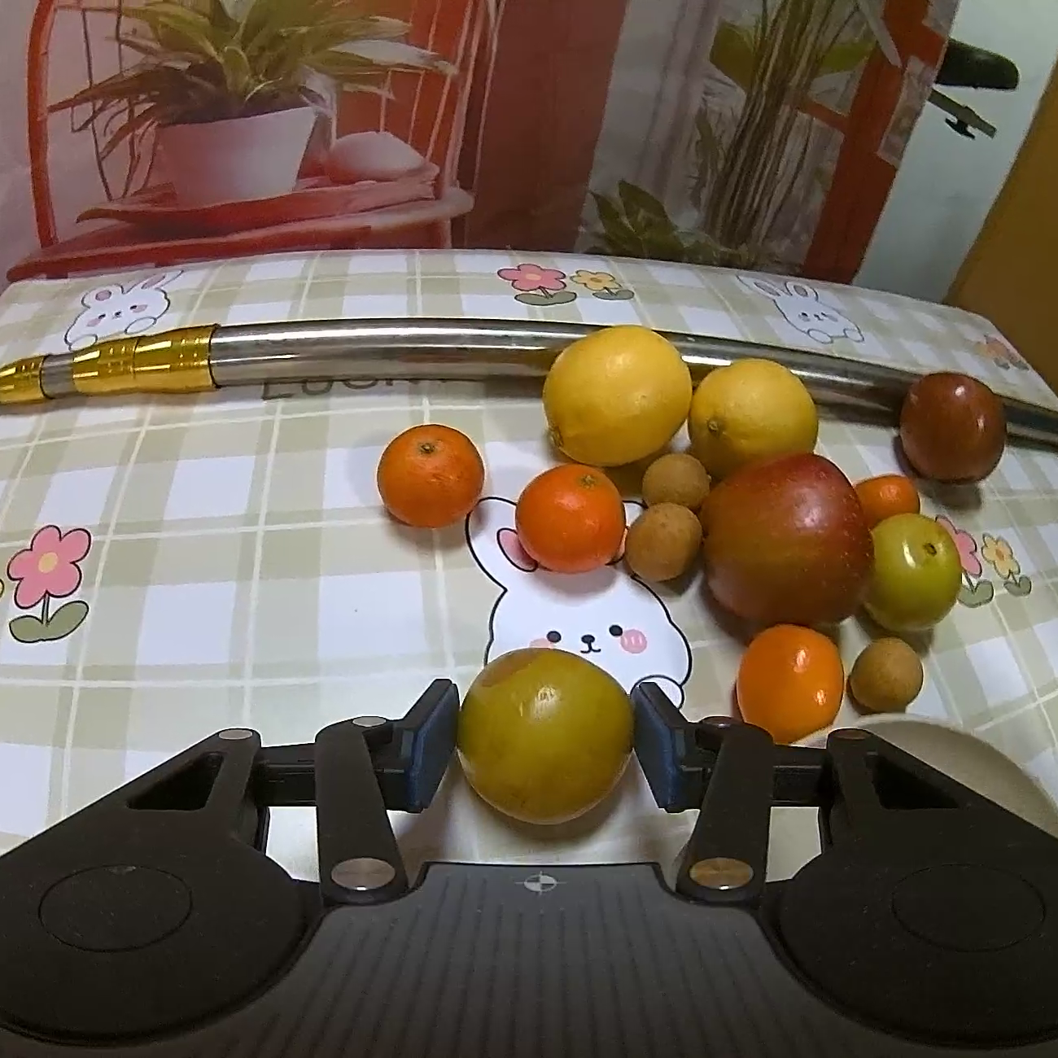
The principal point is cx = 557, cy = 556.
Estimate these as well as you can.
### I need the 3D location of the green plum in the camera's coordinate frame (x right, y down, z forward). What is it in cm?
0.1, 4.2, 13.4

